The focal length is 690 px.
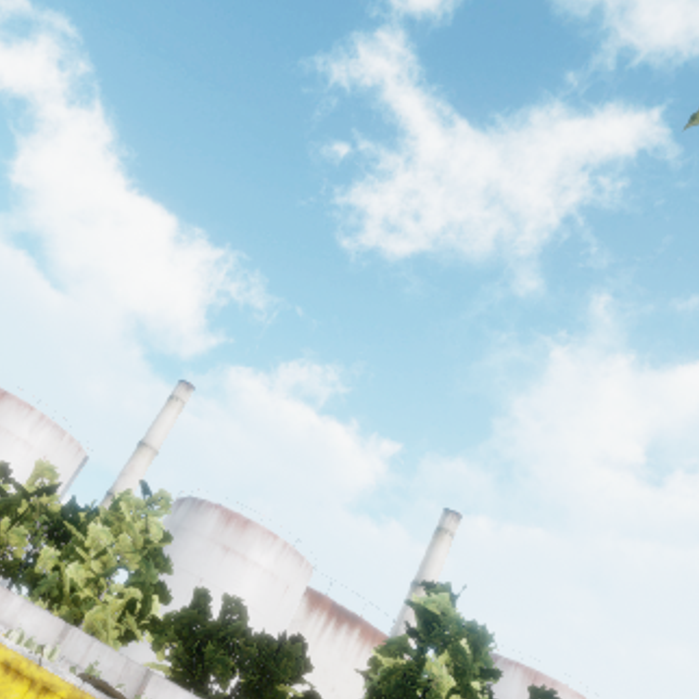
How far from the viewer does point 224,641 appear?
83.9ft

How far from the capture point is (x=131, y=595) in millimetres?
21340

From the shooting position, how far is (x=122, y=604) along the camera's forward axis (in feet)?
69.5

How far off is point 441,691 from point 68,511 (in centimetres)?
1517

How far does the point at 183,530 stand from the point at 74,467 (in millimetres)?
12120

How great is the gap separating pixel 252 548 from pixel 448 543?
595 inches

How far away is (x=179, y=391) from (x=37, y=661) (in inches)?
1699

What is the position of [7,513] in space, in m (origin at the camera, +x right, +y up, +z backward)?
(-13.95, -6.70, -25.89)

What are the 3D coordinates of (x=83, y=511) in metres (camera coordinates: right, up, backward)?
(-10.74, -6.55, -26.08)

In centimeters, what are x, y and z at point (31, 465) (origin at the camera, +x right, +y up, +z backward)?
(-2545, -933, -5139)

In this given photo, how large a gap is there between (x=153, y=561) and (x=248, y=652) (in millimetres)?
6421

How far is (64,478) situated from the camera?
179 ft

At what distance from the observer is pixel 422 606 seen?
25.1 metres

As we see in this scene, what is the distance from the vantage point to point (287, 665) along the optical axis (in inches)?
986

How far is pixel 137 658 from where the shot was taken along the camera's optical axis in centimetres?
4543

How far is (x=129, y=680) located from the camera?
62.6 ft

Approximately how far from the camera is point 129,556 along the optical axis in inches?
881
